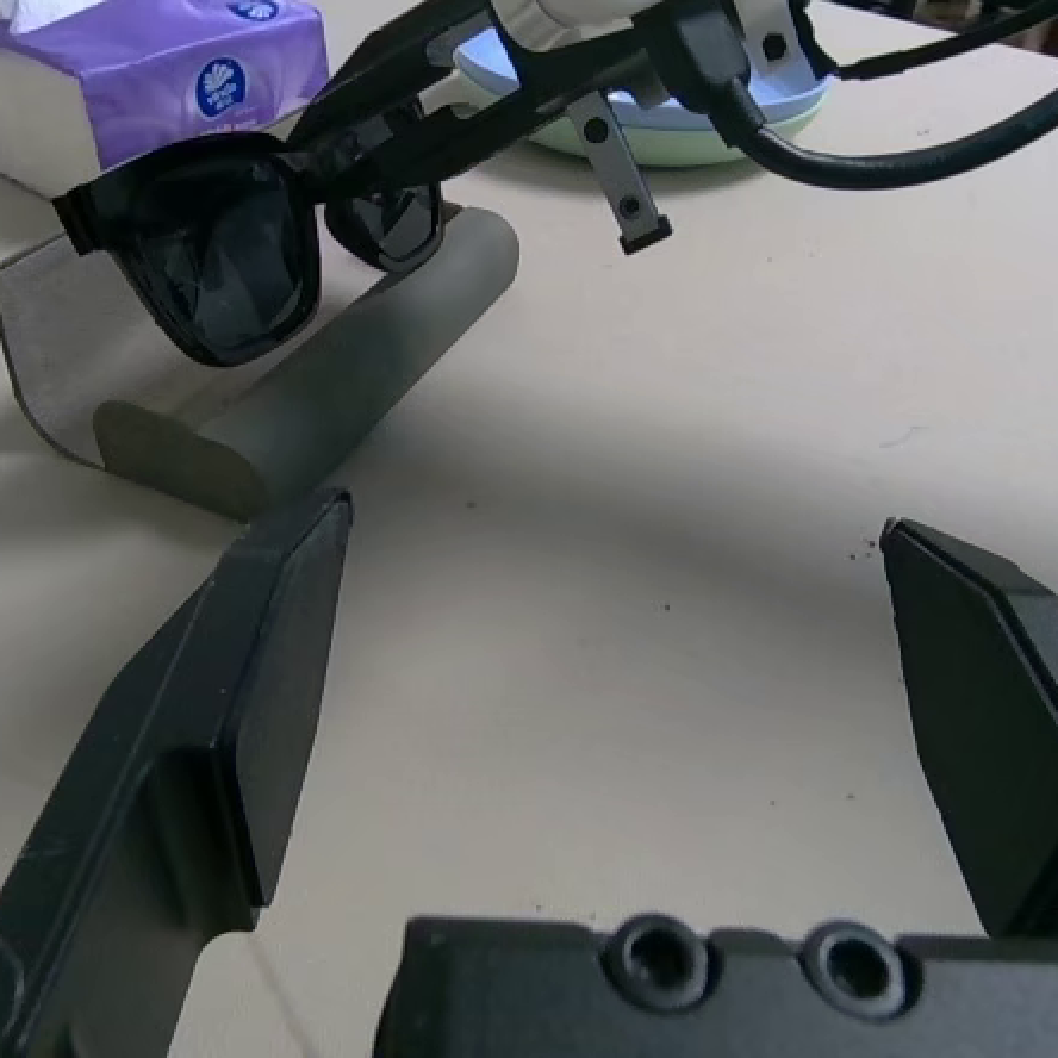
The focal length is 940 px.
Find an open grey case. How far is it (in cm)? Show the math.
Location: (287, 380)
Edges: (12, 390), (444, 354)
Size in the image = sqrt((444 - 12)**2 + (390 - 354)**2) = 433 px
True size ~ 13.3 cm
Depth = focal length * true size / size in the image = 940 * 13.3 / 433 = 28.9 cm
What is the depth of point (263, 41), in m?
0.384
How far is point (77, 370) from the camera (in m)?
0.286
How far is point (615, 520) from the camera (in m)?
0.271
